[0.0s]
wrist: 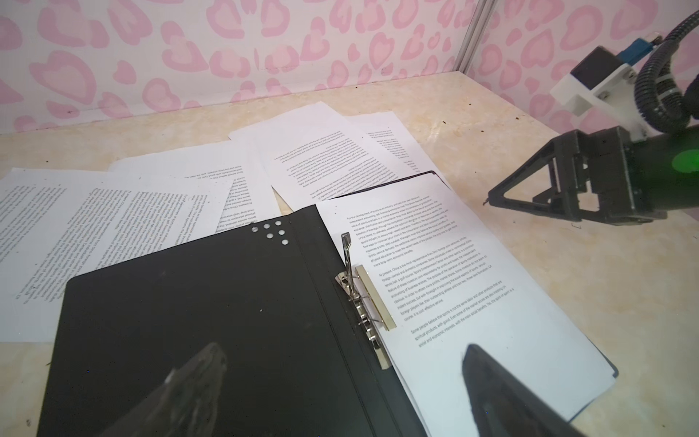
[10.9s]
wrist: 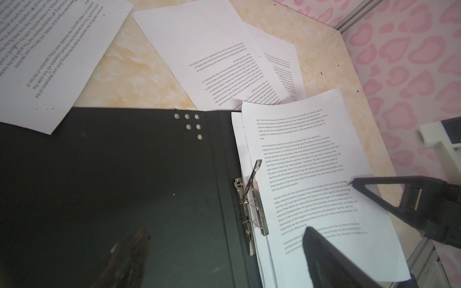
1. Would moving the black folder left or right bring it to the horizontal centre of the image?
right
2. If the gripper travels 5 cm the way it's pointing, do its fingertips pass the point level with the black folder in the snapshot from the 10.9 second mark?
no
